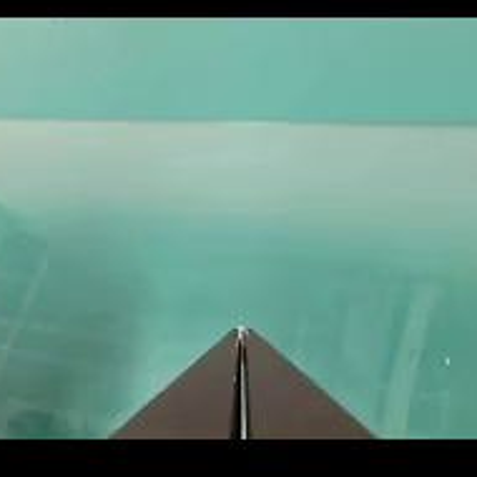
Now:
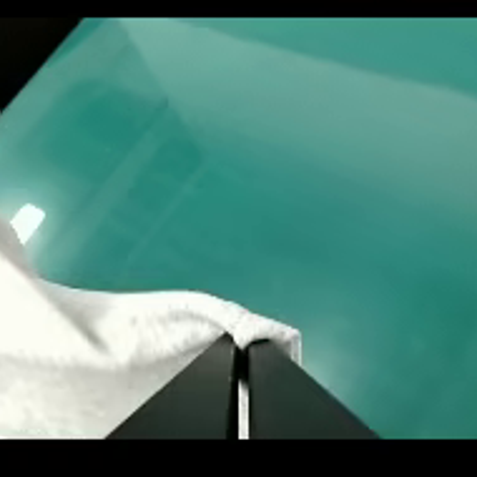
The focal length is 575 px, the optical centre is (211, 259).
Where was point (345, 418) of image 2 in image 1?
on the gripper
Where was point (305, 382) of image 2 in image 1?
on the gripper
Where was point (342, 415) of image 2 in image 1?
on the gripper
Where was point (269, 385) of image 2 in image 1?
on the gripper
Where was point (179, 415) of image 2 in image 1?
on the gripper
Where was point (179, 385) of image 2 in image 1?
on the gripper
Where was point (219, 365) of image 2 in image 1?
on the gripper
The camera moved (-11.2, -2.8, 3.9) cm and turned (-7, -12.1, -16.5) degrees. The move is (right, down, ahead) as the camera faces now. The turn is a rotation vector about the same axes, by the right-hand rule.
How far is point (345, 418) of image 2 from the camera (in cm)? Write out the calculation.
In image 1: it moves with the camera, so can't triangulate
Depth by eye ≈ 10.9 cm
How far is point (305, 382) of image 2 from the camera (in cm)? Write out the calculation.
In image 1: it moves with the camera, so can't triangulate
Depth by eye ≈ 12.6 cm
